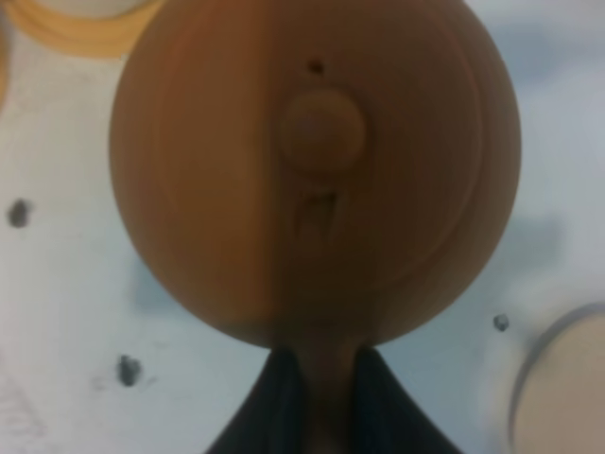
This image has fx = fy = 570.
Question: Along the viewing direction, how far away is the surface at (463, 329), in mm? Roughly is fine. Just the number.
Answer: 268

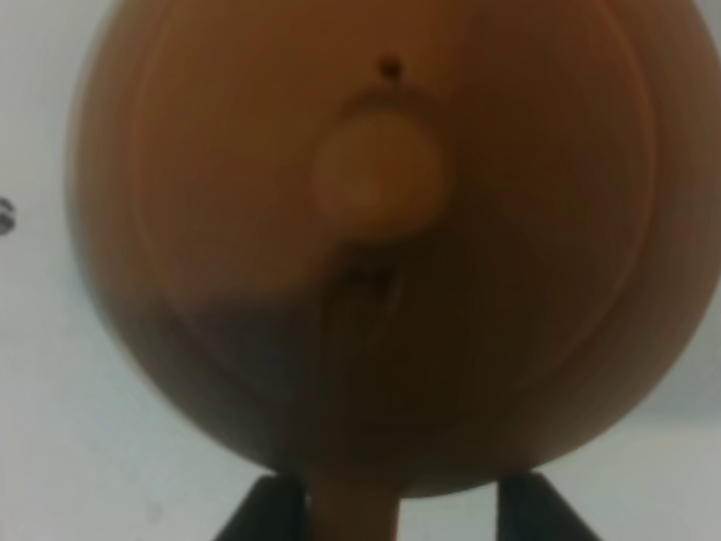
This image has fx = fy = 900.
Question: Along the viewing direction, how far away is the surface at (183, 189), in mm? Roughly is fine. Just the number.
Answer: 101

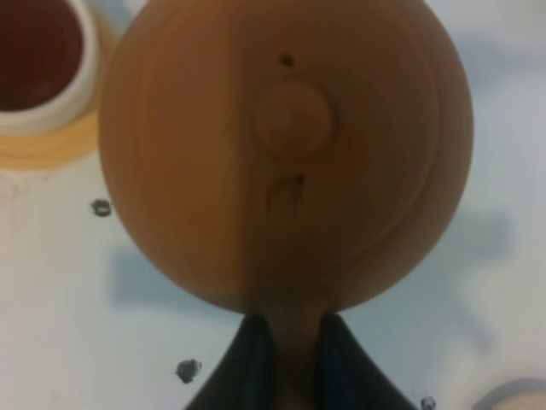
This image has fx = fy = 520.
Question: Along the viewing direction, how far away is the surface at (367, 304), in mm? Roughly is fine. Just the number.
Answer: 248

